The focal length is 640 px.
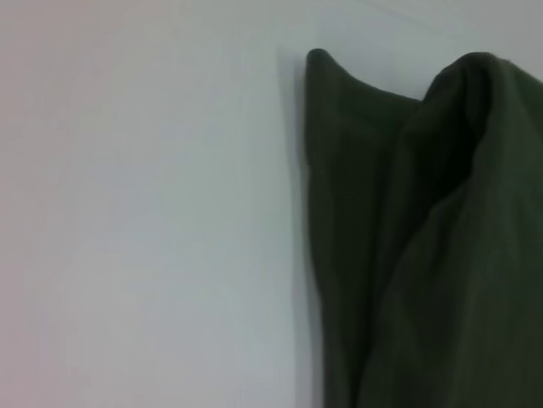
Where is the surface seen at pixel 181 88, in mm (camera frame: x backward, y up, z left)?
(-271, 48, 38)

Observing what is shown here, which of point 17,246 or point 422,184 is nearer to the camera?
point 17,246

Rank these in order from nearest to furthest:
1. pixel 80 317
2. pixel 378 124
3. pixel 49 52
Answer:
1. pixel 80 317
2. pixel 49 52
3. pixel 378 124

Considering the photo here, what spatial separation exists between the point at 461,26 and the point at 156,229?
24.9cm

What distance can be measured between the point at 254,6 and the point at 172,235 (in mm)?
141

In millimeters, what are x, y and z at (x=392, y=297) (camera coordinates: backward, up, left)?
(-253, -37, -48)

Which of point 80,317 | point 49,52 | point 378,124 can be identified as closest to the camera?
point 80,317

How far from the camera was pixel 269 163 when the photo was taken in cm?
26.9

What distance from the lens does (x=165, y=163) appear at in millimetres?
247

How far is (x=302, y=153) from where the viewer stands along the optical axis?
28.0 centimetres

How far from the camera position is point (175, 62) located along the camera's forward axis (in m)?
0.278

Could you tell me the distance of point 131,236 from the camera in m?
0.224

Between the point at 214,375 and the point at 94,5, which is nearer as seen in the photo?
the point at 214,375

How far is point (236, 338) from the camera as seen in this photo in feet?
0.718

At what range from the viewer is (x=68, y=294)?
205 millimetres

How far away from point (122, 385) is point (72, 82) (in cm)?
11.9

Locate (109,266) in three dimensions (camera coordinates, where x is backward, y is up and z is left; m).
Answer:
(-0.215, -0.021, 0.054)

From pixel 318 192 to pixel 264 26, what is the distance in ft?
0.310

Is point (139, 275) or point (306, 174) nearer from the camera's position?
point (139, 275)

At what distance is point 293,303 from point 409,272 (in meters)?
0.055

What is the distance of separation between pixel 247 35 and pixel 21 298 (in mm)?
166

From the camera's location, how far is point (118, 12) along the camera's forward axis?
280mm

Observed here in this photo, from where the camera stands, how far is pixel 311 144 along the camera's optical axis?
284mm
